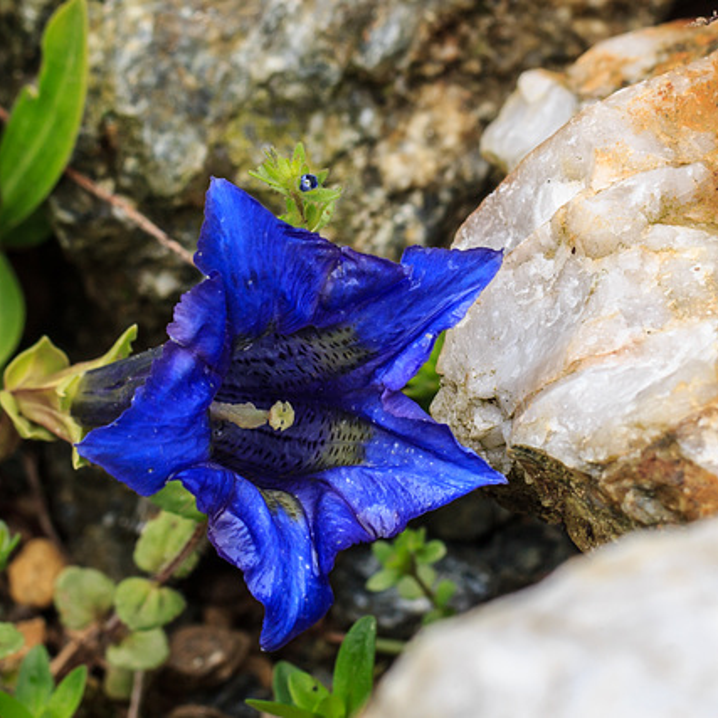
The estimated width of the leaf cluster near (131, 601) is 0.7 in.
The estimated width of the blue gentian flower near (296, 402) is 1.9 in.
